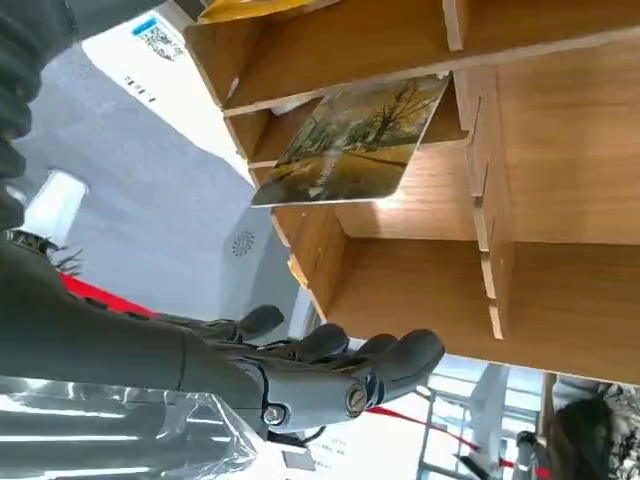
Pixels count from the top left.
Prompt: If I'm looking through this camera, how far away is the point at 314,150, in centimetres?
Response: around 15.0 cm

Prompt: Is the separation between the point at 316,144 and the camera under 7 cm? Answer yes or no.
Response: no

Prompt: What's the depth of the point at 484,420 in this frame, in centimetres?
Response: around 314.9 cm

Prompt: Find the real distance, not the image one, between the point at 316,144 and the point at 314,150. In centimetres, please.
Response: around 0.4 cm

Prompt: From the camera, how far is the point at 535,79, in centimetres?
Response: around 16.3 cm

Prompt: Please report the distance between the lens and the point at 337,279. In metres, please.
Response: around 0.262 m

